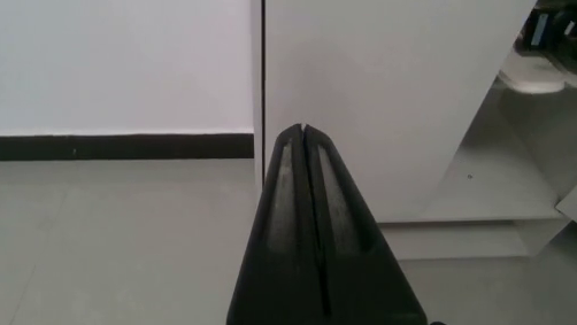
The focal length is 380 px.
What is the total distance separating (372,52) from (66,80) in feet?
1.547

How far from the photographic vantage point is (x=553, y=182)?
0.519 metres

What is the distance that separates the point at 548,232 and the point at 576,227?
13.5 centimetres

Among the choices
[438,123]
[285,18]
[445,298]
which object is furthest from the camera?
[445,298]

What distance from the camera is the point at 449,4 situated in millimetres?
269

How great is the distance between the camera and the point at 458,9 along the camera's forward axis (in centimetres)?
27.3

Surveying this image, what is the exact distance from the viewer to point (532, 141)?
554mm

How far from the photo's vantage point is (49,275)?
1.693 feet

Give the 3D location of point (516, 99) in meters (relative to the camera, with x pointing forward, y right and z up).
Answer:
(0.580, 0.351, 0.098)

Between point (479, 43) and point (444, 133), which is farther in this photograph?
point (444, 133)

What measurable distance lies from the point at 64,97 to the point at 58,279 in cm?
27.5

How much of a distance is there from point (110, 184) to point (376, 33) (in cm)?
51.5

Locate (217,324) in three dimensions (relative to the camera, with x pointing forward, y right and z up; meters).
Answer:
(0.494, -0.096, -0.217)

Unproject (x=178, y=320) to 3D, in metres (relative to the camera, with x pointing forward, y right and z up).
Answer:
(0.492, -0.149, -0.213)

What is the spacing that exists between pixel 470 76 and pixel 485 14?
0.055 metres

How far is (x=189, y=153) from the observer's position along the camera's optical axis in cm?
64.7

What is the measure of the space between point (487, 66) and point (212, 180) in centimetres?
45.3

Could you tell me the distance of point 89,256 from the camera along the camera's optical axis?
0.536 m

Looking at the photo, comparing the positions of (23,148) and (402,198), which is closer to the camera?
(402,198)

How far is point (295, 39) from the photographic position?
27.7 centimetres

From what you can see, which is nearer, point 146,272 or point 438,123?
point 438,123

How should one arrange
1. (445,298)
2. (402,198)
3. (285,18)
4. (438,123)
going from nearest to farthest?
(285,18), (438,123), (402,198), (445,298)

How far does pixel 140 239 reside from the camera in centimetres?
56.0
